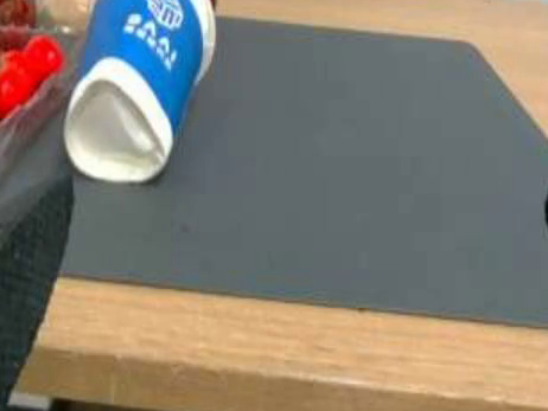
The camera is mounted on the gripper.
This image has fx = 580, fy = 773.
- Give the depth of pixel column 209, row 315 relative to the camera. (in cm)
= 24.7
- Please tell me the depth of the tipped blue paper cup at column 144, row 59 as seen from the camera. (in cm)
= 31.8
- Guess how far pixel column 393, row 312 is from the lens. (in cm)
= 25.8
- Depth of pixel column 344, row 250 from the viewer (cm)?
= 29.1
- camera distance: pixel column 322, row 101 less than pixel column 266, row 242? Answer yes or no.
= No
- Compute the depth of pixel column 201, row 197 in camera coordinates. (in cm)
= 31.9
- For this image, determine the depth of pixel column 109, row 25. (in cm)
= 32.9
